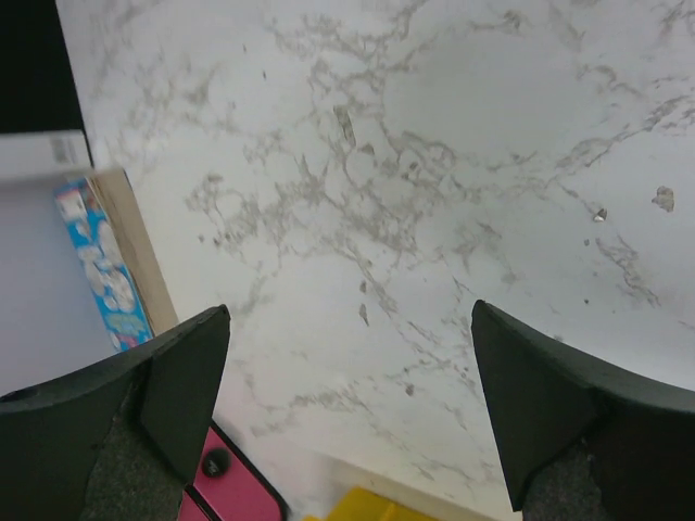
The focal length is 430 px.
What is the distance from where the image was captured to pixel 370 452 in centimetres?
34.1

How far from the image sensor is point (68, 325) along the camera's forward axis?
496mm

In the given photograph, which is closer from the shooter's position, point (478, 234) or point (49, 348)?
point (478, 234)

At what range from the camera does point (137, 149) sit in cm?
38.9

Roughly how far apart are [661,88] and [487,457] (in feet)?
0.75

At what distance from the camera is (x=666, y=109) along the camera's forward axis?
17.1 centimetres

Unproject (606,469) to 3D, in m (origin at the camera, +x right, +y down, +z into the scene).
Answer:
(0.043, 0.035, 0.071)

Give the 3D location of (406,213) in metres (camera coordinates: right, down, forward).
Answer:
(0.031, -0.029, 0.253)

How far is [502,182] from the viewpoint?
0.710 feet

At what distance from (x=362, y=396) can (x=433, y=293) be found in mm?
115

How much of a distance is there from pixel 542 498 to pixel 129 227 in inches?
16.63

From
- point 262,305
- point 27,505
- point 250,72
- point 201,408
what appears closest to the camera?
point 27,505

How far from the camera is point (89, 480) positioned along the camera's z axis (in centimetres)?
7.2

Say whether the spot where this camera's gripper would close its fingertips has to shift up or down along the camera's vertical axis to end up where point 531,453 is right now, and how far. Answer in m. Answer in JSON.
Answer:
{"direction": "down", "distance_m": 0.027}

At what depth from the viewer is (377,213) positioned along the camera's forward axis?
0.869ft

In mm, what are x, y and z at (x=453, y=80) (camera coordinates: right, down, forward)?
(50, -91, 213)

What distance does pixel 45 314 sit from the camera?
0.47m

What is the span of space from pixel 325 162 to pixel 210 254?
0.16 metres

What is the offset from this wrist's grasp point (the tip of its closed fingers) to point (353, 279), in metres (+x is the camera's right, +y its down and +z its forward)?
(0.001, -0.007, 0.144)

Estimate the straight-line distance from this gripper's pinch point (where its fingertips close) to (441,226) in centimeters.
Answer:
11.4

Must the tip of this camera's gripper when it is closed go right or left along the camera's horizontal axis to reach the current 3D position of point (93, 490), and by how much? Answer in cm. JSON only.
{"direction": "left", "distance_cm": 4.3}

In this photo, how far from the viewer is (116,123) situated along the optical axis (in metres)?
0.39

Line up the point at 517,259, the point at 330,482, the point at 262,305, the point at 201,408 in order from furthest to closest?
the point at 330,482 > the point at 262,305 > the point at 517,259 > the point at 201,408

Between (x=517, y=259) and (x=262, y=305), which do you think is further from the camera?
(x=262, y=305)

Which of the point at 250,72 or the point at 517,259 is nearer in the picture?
the point at 517,259

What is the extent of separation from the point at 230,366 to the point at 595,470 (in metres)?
0.39

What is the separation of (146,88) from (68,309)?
0.29m
